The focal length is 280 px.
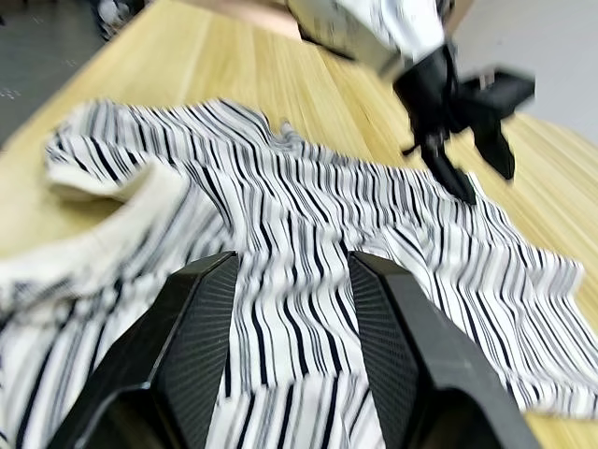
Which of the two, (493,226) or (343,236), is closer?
(343,236)

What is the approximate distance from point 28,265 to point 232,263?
119 mm

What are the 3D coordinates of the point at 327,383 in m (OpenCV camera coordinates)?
(0.015, 0.076, 0.151)

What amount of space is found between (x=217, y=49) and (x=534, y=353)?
1.793ft

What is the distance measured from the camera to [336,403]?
5.71 inches

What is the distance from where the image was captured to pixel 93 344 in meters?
0.133

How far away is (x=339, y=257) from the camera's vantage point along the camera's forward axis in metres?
0.216

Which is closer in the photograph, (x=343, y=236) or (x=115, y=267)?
(x=115, y=267)

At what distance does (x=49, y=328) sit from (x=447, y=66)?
0.326 metres

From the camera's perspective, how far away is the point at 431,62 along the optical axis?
0.236m

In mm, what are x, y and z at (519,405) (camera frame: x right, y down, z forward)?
(141, 105, 180)

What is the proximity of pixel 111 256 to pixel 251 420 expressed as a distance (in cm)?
11.3

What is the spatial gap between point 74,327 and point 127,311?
0.022 meters

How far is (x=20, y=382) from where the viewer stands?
0.374ft

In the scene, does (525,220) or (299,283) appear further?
(525,220)

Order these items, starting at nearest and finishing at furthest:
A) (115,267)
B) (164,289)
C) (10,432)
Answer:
1. (164,289)
2. (10,432)
3. (115,267)

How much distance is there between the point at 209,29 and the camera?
0.498 metres

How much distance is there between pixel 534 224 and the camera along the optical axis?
368 mm

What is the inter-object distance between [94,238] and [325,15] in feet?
0.765

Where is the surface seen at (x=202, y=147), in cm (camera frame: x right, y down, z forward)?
(-8.6, -8.3, 25.2)

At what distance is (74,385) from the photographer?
0.120 metres

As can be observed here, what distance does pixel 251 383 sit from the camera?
0.143m

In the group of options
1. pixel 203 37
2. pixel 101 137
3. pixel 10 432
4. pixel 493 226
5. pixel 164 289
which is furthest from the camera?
pixel 203 37
